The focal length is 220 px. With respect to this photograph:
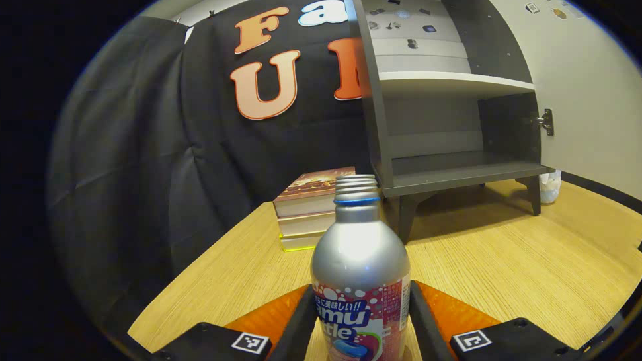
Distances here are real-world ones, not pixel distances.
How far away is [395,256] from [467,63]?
73.7cm

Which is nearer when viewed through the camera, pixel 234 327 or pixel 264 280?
pixel 234 327

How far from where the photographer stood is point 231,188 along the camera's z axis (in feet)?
2.988

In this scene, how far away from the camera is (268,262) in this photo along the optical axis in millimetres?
403

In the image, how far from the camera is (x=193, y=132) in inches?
31.63

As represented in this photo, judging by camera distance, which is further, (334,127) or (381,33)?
(334,127)

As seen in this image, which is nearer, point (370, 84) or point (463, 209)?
point (370, 84)

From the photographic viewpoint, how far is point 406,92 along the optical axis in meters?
0.410

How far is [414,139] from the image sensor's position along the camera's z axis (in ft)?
1.780

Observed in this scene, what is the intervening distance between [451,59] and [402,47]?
0.547 feet

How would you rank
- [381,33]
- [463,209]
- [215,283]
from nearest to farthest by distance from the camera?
[215,283]
[463,209]
[381,33]

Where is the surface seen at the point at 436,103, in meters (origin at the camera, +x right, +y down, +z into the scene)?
(0.312, -0.256, 0.503)

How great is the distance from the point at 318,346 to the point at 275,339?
0.161 m

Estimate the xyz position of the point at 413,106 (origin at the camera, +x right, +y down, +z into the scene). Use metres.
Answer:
(0.243, -0.237, 0.518)

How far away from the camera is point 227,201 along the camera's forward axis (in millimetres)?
903

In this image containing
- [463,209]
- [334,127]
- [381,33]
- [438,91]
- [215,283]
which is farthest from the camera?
[334,127]

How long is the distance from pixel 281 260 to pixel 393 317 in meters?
0.349

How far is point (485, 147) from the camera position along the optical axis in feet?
1.612

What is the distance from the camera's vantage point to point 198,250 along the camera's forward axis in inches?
29.71

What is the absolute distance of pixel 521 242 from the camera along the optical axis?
0.241m

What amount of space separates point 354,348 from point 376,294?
0.174 feet

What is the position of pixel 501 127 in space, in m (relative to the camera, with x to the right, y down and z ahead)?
(0.459, -0.172, 0.395)
